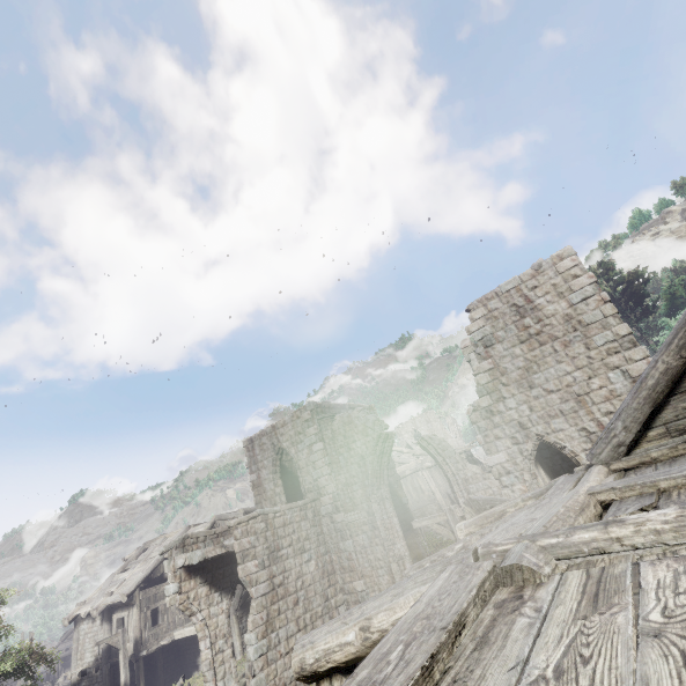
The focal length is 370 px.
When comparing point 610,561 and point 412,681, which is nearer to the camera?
point 412,681

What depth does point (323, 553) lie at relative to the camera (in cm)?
1656

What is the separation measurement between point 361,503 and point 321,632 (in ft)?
45.5

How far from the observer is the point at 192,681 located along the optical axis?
69.9 ft

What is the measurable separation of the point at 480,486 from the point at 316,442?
798cm

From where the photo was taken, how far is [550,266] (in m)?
14.0

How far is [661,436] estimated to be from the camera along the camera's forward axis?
5876 millimetres

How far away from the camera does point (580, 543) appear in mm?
2541

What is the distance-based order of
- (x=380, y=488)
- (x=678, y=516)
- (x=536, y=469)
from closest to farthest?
1. (x=678, y=516)
2. (x=536, y=469)
3. (x=380, y=488)

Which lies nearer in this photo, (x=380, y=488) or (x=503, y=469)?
(x=503, y=469)

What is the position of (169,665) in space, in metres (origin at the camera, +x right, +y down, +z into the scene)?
(-11.07, 20.60, 22.73)

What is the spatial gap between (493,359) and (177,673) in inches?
1091

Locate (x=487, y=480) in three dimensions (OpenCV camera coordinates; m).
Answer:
(5.44, 5.24, 13.96)

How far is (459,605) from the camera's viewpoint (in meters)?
2.11

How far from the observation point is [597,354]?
12610mm

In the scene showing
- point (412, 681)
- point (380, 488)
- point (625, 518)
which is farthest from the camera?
point (380, 488)

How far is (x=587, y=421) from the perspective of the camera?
40.8 feet

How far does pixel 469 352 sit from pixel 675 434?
13502 mm

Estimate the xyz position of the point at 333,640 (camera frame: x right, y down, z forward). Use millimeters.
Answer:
(-96, 2980, 3609)

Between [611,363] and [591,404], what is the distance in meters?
1.46

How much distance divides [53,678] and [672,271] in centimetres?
10449

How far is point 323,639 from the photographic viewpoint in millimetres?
3695

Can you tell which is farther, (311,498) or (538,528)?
(311,498)
